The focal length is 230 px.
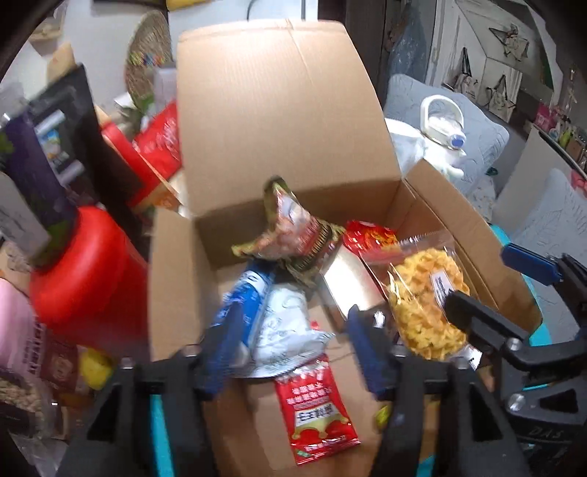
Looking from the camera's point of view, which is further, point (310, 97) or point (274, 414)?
point (310, 97)

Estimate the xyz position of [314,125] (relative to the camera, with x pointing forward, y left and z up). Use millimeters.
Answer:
(201, -22, 122)

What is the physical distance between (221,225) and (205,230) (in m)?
0.02

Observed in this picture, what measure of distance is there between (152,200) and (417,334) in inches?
10.06

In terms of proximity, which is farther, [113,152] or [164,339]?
[113,152]

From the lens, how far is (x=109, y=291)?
10.4 cm

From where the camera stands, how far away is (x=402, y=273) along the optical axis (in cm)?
15.6

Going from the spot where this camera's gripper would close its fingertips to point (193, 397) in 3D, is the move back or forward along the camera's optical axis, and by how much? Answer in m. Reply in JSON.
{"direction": "back", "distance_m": 0.077}

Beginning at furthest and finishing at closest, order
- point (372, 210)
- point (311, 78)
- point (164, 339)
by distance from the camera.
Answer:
1. point (372, 210)
2. point (311, 78)
3. point (164, 339)

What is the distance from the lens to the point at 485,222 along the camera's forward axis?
0.484 ft

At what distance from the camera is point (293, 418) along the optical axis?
0.509ft

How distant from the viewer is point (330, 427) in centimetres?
15.0

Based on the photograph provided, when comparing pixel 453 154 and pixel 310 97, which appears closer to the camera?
pixel 310 97

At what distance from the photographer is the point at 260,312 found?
0.15m

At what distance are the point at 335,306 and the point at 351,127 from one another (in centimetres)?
18.3

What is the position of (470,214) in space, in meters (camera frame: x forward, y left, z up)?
(0.162, -0.167, 0.032)

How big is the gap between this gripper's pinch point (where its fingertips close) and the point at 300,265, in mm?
63

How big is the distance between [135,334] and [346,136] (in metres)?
0.27

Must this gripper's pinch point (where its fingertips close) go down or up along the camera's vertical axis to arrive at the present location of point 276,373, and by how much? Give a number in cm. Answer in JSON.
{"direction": "down", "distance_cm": 6.3}

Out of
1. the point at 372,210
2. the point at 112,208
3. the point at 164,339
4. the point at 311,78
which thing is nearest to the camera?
the point at 164,339

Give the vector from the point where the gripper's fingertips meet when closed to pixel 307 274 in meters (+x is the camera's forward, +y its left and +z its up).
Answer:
(0.068, -0.014, 0.011)

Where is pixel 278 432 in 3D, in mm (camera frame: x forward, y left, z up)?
(151, 13, -165)

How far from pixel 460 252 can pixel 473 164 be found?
1.225 ft

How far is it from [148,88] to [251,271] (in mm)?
429

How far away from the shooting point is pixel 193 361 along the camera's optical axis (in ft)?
0.23

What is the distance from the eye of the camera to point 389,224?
282 millimetres

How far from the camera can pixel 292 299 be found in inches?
7.34
